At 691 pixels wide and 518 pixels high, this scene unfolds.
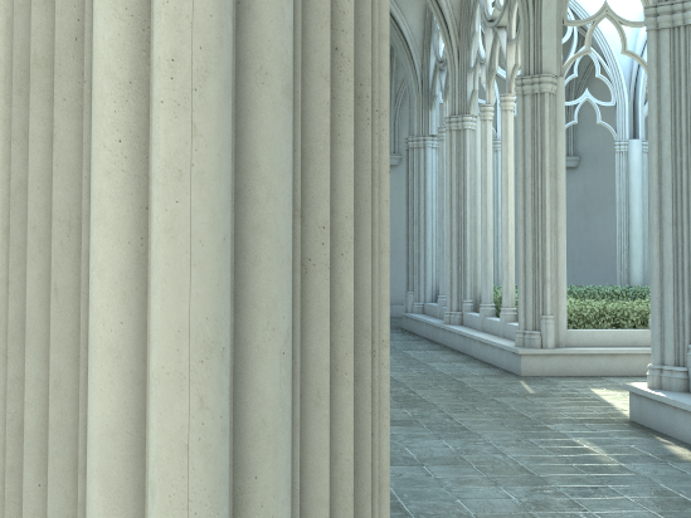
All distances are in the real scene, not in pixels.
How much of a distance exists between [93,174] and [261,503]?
59cm

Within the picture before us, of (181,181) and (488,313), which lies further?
(488,313)

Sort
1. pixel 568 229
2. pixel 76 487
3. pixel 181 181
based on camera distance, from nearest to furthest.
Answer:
pixel 181 181 → pixel 76 487 → pixel 568 229

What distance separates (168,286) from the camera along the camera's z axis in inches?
66.0

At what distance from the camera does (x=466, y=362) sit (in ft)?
55.2

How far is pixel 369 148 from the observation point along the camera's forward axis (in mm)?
1972

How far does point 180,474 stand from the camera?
1.68m

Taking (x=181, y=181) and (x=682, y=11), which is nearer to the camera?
(x=181, y=181)

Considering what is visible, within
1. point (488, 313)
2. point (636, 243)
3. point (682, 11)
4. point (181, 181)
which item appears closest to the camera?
point (181, 181)

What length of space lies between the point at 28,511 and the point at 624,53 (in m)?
14.9

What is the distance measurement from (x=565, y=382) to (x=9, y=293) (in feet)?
42.8

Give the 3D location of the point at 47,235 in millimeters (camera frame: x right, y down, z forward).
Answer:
(-503, -39, 1862)

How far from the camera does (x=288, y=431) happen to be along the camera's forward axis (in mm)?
1827

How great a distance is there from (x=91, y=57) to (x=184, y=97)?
0.24m

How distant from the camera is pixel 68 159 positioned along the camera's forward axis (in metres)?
1.84

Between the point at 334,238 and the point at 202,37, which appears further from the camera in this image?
the point at 334,238

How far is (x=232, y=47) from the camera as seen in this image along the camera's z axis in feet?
5.68

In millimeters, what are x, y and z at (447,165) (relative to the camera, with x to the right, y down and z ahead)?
(1821, -1684, 20019)

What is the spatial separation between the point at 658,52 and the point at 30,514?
9.98 m

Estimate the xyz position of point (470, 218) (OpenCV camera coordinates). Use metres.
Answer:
(2.19, -0.73, 19.79)

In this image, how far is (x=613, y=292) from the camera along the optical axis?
23.6 m

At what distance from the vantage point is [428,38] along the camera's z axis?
2296 cm

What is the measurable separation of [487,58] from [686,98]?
799cm
